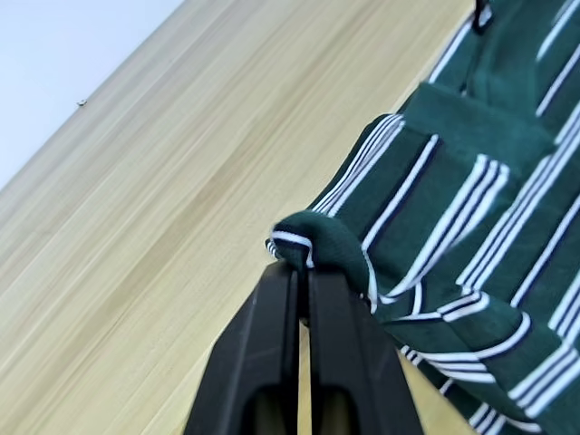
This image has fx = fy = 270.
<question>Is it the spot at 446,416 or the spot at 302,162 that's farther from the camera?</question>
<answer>the spot at 302,162</answer>
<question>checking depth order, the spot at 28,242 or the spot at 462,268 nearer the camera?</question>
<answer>the spot at 462,268</answer>
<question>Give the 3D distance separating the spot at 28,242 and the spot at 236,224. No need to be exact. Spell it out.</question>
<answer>thirty-four centimetres</answer>
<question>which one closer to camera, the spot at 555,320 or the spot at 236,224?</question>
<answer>the spot at 555,320</answer>
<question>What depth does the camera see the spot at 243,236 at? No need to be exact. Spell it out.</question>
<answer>twenty-three centimetres</answer>
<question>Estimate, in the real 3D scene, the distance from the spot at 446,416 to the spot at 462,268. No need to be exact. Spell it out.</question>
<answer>seven centimetres</answer>
